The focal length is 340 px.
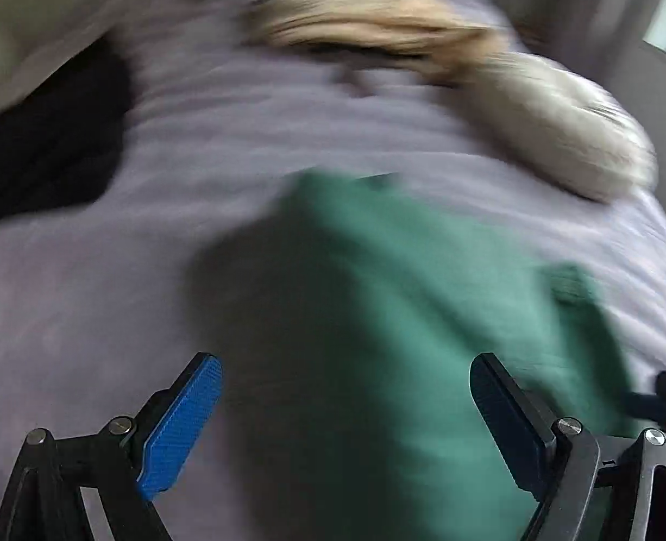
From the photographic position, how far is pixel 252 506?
169mm

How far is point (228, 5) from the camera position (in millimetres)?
687

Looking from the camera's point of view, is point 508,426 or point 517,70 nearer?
point 508,426

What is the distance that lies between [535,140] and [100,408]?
58.8cm

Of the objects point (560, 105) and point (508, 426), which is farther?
point (560, 105)

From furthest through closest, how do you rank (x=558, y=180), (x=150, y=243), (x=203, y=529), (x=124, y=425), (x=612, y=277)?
(x=558, y=180), (x=612, y=277), (x=150, y=243), (x=203, y=529), (x=124, y=425)

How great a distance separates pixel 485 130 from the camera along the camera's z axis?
472 mm

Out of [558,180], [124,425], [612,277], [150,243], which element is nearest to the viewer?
[124,425]

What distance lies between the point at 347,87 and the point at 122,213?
0.376m

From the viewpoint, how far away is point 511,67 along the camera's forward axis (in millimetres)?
436

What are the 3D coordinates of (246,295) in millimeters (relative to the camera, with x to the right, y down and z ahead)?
(-65, 19, 246)

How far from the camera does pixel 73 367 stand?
18.3 cm

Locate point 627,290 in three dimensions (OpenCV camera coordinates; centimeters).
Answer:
(38.8, 3.1, 31.6)

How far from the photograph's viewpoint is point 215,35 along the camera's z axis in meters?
0.561

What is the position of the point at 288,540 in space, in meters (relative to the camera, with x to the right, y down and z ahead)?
(-0.030, 0.168, 0.158)

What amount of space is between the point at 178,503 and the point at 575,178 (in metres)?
0.600

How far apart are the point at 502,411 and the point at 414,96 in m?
0.530

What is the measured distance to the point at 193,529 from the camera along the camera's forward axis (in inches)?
5.94

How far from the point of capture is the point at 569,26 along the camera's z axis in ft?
2.829

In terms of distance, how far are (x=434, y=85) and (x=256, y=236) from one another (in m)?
0.483

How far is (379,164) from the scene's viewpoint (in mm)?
368

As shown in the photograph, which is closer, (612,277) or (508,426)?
(508,426)

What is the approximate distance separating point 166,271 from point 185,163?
0.153m
